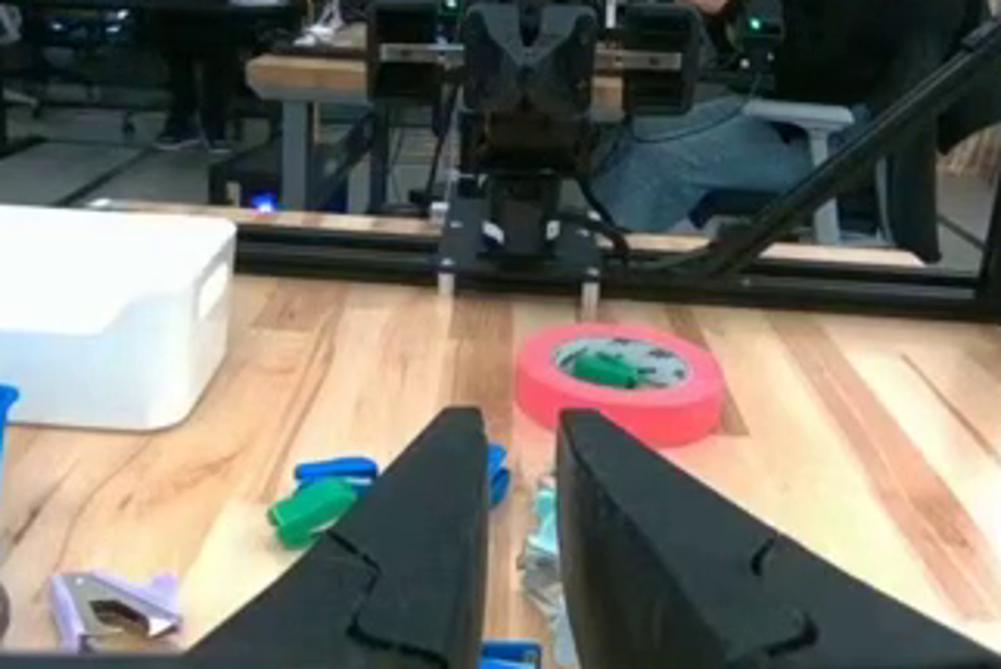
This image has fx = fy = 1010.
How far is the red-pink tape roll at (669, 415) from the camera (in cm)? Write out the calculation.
True span ~ 11.6 cm
Edges: (516, 362), (723, 402)
Apparent span = sqrt((723 - 516)**2 + (402 - 362)**2) = 211 px
Distance = focal length * true span / apparent span = 1010 * 11.6 / 211 = 55.5 cm
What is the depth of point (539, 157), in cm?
73.2
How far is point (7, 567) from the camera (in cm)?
40.9
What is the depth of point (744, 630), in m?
0.061
